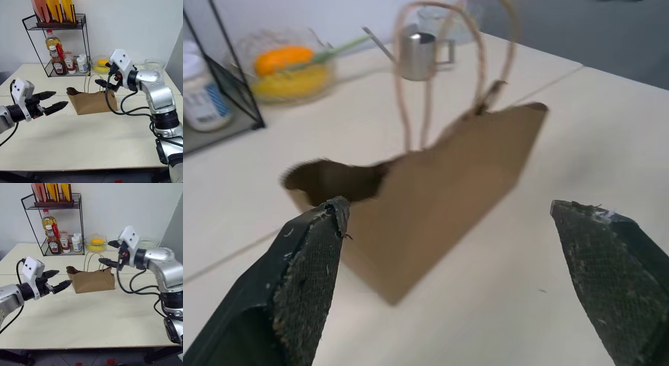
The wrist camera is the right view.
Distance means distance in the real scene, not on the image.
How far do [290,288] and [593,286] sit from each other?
0.245ft

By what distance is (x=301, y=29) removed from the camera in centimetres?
60.8

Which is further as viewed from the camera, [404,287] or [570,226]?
[404,287]

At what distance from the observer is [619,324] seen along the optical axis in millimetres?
69

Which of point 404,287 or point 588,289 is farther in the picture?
point 404,287

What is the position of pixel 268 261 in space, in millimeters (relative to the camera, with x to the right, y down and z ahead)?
(-34, 17, 64)

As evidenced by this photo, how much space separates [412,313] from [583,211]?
0.674 feet

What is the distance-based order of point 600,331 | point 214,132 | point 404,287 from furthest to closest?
point 214,132 > point 404,287 > point 600,331

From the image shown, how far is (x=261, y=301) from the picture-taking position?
0.182ft

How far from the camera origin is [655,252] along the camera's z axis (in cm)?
6.4

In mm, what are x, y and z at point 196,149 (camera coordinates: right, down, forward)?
(-334, -50, 431)

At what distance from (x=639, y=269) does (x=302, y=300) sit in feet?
0.241

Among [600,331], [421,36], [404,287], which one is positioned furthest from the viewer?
[421,36]

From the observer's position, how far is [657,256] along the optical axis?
0.207 feet

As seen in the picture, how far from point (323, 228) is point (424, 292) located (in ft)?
0.675

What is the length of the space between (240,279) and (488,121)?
0.726 feet

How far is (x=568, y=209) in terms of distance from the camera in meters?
0.091

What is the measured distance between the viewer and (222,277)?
284 millimetres

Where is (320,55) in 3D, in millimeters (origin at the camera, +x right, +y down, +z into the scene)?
(-179, -221, 510)

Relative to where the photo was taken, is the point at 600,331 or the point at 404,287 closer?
the point at 600,331

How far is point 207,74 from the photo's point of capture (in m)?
0.428

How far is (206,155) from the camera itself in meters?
0.425

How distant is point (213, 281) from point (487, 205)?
281 millimetres
